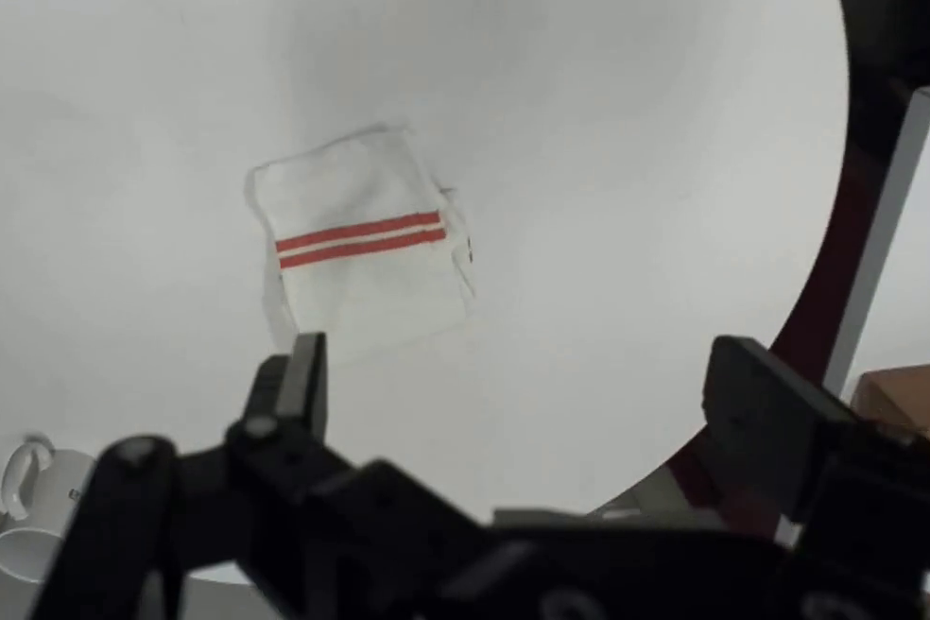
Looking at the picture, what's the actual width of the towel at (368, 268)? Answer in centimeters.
roughly 17.5 cm
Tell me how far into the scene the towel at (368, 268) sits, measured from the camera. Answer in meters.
roughly 0.590 m
